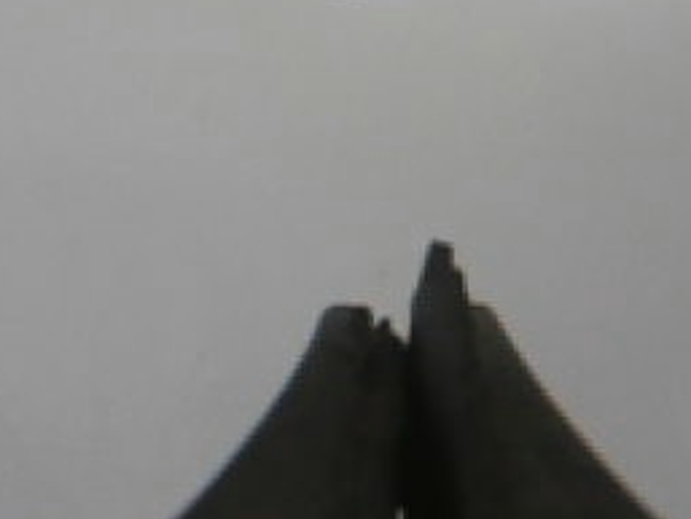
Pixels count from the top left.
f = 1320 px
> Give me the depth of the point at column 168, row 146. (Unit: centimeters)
37.2
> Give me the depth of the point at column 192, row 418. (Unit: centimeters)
38.0
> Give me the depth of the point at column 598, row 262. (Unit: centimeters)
38.3
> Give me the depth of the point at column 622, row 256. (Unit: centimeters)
38.3
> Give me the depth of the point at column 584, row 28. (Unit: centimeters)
37.5
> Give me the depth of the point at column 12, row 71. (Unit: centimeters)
36.7
